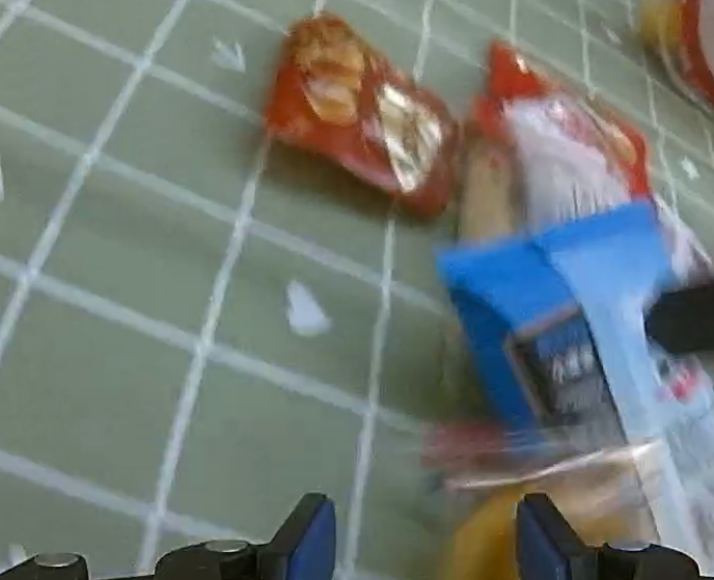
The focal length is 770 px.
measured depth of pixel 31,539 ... 6.1 inches.
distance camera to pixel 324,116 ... 10.0 inches.
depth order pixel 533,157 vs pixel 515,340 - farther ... Pixel 533,157.
